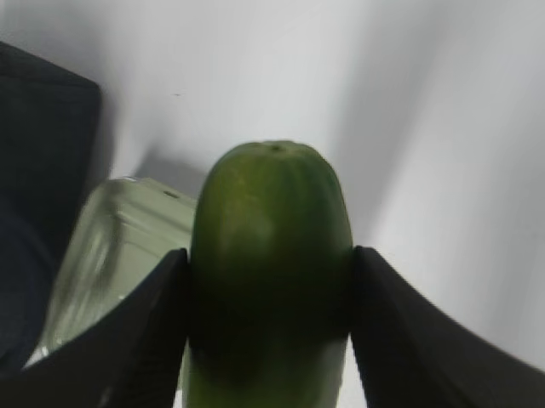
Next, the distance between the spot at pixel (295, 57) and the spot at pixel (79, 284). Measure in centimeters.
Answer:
21.5 centimeters or so.
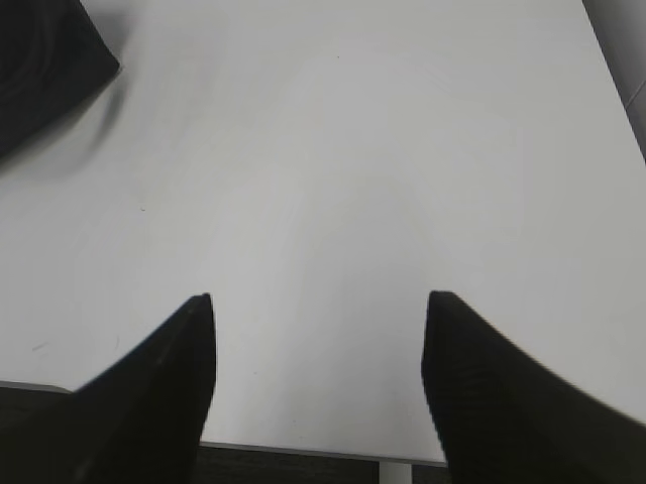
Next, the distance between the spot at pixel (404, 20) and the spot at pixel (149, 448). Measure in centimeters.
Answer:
56.0 centimeters or so.
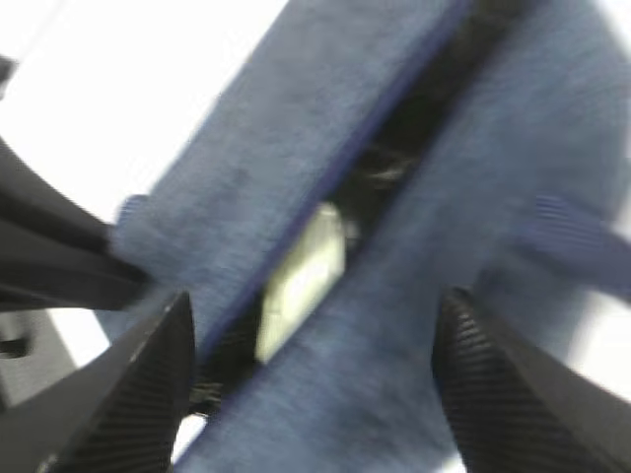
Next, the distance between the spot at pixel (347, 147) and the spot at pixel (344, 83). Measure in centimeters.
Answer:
2.0 centimeters or so.
